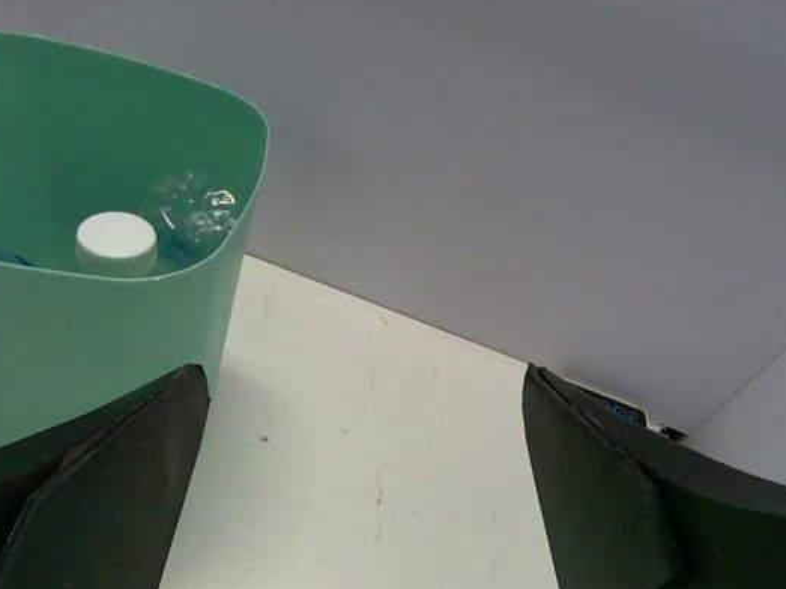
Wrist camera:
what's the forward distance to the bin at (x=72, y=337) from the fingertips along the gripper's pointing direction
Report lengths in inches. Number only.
3.3
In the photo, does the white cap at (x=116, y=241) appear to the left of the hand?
yes
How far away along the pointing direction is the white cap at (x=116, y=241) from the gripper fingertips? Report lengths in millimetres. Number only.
143
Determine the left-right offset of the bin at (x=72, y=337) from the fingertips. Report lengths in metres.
left by 0.144
